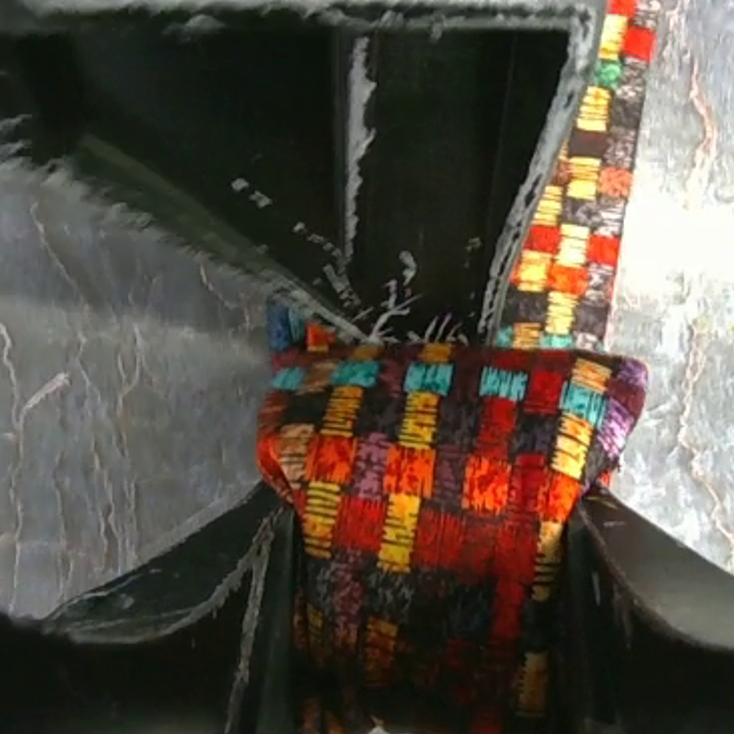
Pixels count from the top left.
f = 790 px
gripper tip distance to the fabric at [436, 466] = 0.042 metres
